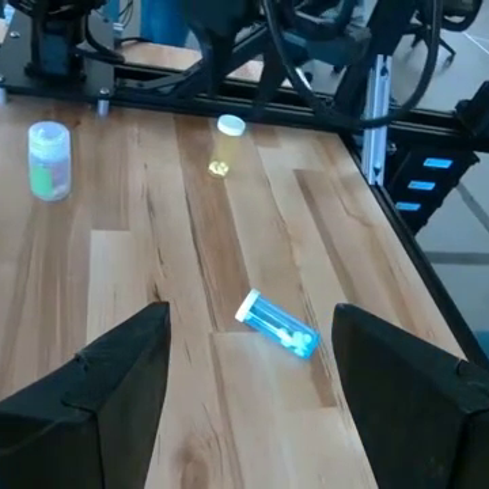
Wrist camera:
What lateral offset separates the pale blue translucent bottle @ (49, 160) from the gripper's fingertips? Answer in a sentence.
In the left-right direction, the pale blue translucent bottle @ (49, 160) is displaced from the claw by 5.8 inches to the left.
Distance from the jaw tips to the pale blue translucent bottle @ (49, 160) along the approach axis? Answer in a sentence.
The approach depth from the fingertips to the pale blue translucent bottle @ (49, 160) is about 10.1 inches.
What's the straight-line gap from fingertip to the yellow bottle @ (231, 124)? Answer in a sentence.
The gap between the jaw tips and the yellow bottle @ (231, 124) is about 13.5 inches.
